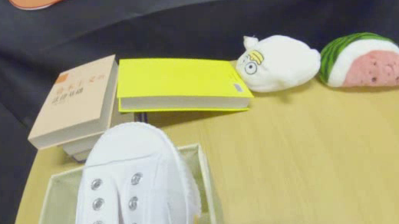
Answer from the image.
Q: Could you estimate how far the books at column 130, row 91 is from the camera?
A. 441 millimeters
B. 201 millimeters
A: A. 441 millimeters
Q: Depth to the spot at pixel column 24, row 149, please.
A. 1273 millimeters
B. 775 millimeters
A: B. 775 millimeters
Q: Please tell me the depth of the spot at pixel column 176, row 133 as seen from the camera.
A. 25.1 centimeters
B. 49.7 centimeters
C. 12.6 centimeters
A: B. 49.7 centimeters
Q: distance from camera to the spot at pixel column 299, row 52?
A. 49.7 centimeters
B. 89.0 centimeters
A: A. 49.7 centimeters
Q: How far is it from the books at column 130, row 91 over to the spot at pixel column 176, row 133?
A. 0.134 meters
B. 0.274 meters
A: A. 0.134 meters
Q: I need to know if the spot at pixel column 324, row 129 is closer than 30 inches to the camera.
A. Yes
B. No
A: A. Yes
